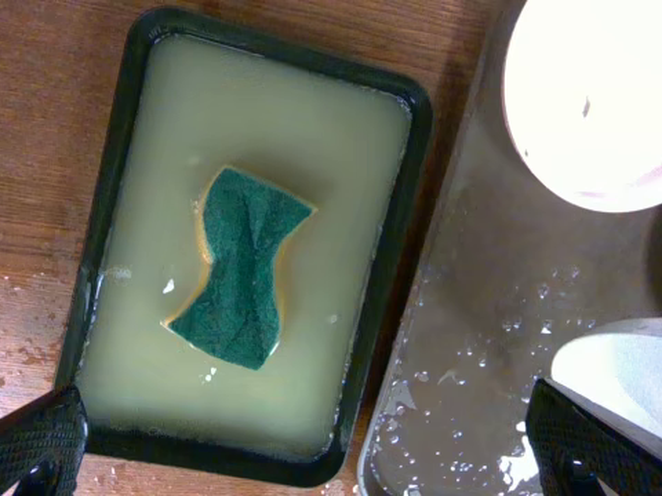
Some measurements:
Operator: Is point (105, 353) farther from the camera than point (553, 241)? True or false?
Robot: False.
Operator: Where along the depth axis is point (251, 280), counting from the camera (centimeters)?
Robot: 28.7
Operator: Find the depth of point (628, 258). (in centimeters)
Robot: 35.8
